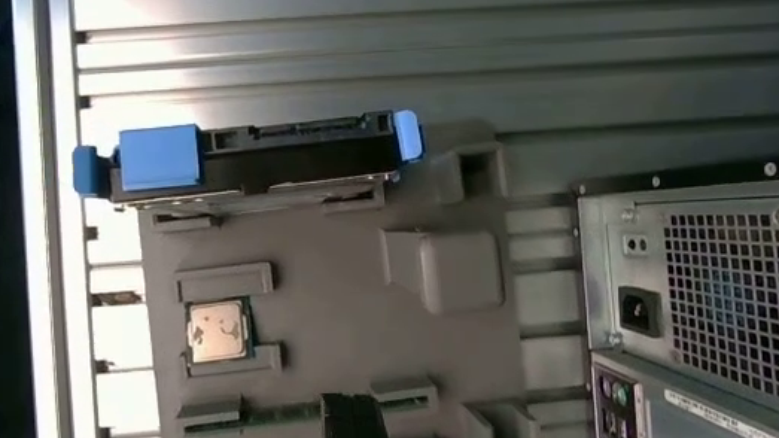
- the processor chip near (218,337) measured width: 3.3 cm
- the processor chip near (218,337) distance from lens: 33.6 cm
